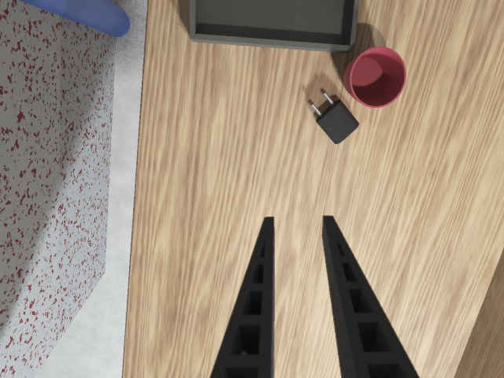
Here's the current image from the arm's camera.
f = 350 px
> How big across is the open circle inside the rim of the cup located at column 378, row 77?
59 mm
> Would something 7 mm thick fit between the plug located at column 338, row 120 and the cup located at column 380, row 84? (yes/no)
yes
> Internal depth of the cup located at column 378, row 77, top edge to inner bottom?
42 mm
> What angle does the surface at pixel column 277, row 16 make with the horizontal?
0 degrees
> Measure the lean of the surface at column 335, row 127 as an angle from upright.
88 degrees
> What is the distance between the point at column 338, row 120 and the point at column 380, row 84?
67 mm
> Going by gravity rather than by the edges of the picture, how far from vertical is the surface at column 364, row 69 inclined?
90 degrees
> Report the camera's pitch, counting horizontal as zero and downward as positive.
73 degrees
